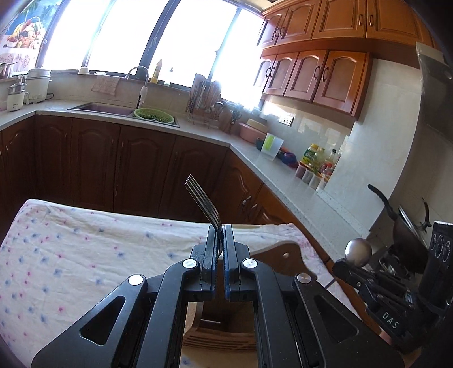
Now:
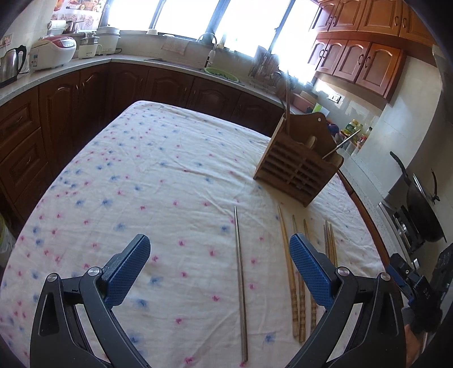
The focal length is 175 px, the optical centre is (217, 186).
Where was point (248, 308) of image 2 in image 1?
out of view
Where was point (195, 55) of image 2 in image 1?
[126, 93]
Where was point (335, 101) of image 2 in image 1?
[287, 124]
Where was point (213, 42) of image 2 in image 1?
[145, 75]
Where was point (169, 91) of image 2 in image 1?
[95, 146]
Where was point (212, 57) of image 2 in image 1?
[144, 95]
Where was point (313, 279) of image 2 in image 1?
on the gripper
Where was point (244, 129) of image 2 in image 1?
[162, 229]
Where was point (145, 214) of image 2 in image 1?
out of view
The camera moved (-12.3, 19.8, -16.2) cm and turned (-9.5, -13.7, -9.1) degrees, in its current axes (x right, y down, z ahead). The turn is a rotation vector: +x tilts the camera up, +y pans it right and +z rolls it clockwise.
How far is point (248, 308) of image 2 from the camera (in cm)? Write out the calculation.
Same point in image 1: out of view, so can't triangulate
Depth ~ 16.3 cm
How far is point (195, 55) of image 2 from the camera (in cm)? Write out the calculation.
Same point in image 1: (126, 93)
Lens distortion: too large to triangulate
Depth ~ 134.0 cm
